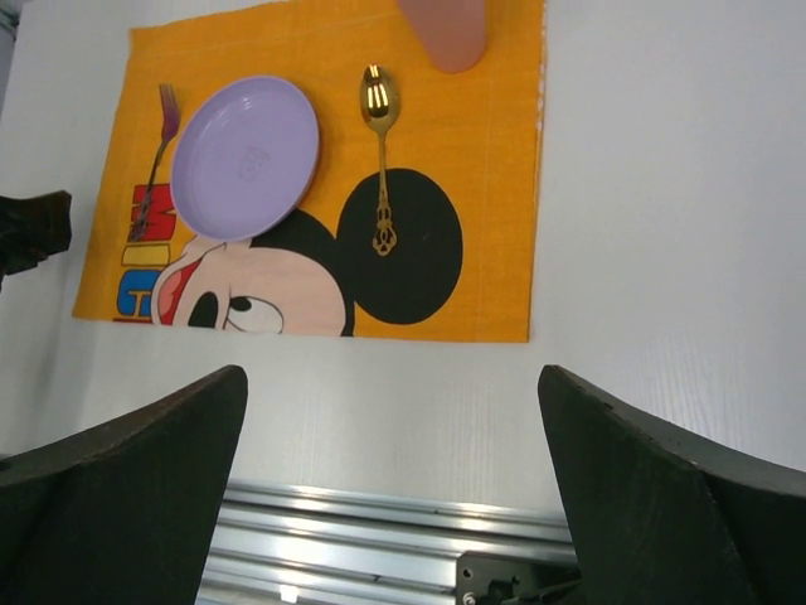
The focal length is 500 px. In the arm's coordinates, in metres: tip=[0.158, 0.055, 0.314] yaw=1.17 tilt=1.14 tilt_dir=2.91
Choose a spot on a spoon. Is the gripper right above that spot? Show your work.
Spoon: at (379, 93)
Spot straight below the gripper: (510, 407)
Error right in the picture ≈ -0.117 m
Error up in the picture ≈ 0.317 m
Picture right, in the arm's axes = (cos(yaw), sin(yaw)) = (cos(1.17), sin(1.17)) = (0.390, 0.921)
Picture up, in the arm's axes = (-sin(yaw), cos(yaw)) = (-0.921, 0.390)
Move = error right × picture right + error up × picture up = -0.117 × (0.390, 0.921) + 0.317 × (-0.921, 0.390) = (-0.338, 0.016) m
Goal = tip + move = (0.158, 0.055) + (-0.338, 0.016) = (-0.180, 0.071) m
Distance to move = √((-0.338)² + 0.016²) = 0.338 m
Lined up (within 0.02 m)? 0.338 ≥ 0.02, so no
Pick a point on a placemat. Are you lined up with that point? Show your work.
Placemat: at (462, 144)
Spot straight below the gripper: (510, 407)
Error right in the picture ≈ -0.036 m
Error up in the picture ≈ 0.256 m
Picture right, in the arm's axes = (cos(yaw), sin(yaw)) = (cos(1.17), sin(1.17)) = (0.390, 0.921)
Picture up, in the arm's axes = (-sin(yaw), cos(yaw)) = (-0.921, 0.390)
Move = error right × picture right + error up × picture up = -0.036 × (0.390, 0.921) + 0.256 × (-0.921, 0.390) = (-0.250, 0.067) m
Goal = tip + move = (0.158, 0.055) + (-0.250, 0.067) = (-0.092, 0.122) m
Distance to move = √((-0.250)² + 0.067²) = 0.259 m
Lined up (within 0.02 m)? 0.259 ≥ 0.02, so no
